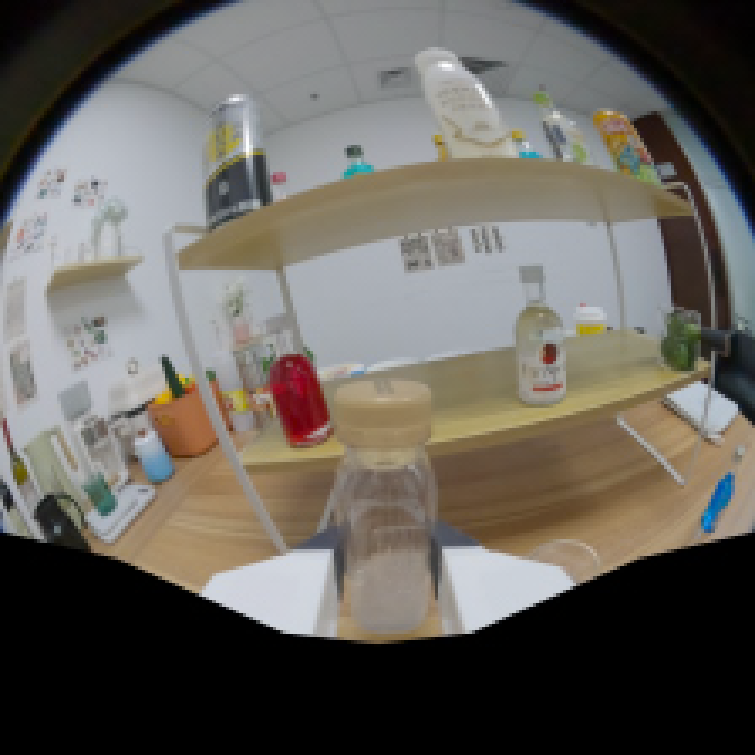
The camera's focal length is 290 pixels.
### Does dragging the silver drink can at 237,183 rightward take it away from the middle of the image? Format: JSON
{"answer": "no"}

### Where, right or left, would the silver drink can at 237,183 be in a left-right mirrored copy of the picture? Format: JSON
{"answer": "right"}

